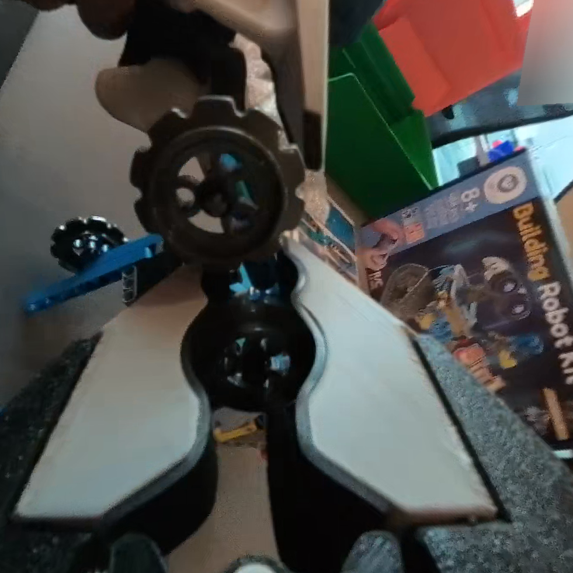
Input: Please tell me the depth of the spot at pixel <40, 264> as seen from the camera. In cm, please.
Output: 24.7 cm
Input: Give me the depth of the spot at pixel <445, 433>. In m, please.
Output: 0.076 m
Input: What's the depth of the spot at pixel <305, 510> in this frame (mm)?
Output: 78 mm
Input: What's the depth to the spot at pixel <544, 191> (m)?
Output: 0.533 m
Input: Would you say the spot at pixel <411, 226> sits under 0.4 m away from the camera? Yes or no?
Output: no
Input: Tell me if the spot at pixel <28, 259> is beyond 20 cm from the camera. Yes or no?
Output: yes
